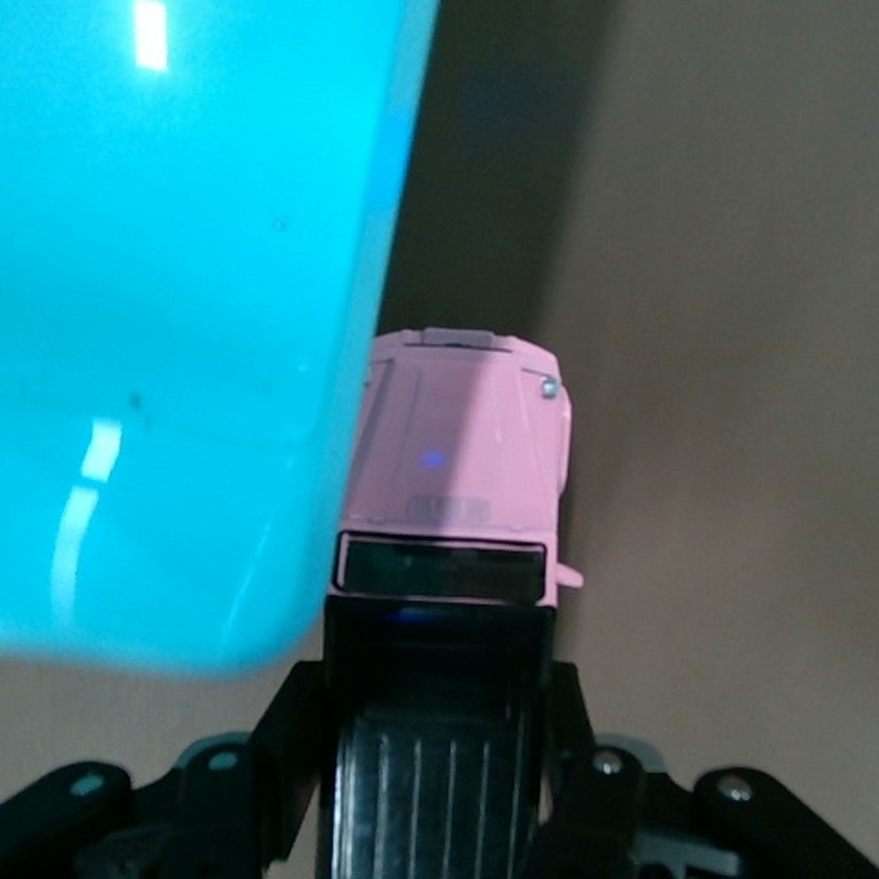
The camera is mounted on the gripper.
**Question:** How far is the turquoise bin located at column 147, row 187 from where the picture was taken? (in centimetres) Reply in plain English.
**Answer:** The camera is 21.5 centimeters from the turquoise bin located at column 147, row 187.

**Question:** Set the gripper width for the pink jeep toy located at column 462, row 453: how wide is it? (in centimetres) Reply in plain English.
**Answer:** 4.3 centimeters, roughly.

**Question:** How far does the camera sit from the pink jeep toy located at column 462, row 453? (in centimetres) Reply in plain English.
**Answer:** Estimated at 13.8 centimeters.

